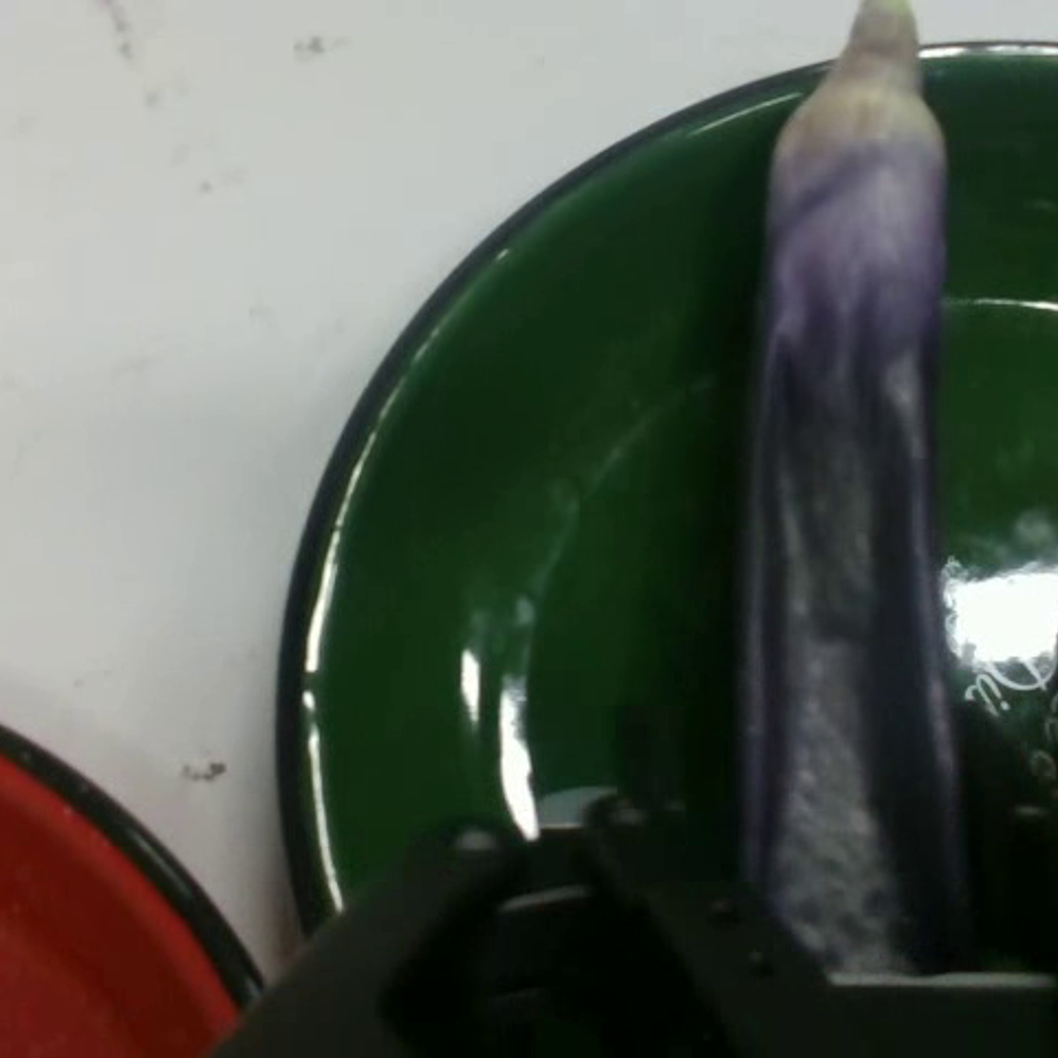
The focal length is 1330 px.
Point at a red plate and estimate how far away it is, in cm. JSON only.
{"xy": [38, 926], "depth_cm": 21.1}
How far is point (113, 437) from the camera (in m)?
0.264
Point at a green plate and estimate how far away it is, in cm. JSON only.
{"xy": [514, 585], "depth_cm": 23.6}
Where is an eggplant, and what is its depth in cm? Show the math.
Location: (851, 325)
Endpoints: (747, 491), (934, 485)
Size in pixels = sqrt((934 - 747)^2 + (491 - 485)^2) = 187 px
Actual size: about 2.8 cm
Distance = focal length * actual size / size in pixels = 1330 * 2.8 / 187 = 19.9 cm
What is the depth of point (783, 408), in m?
0.205
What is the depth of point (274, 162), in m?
0.287
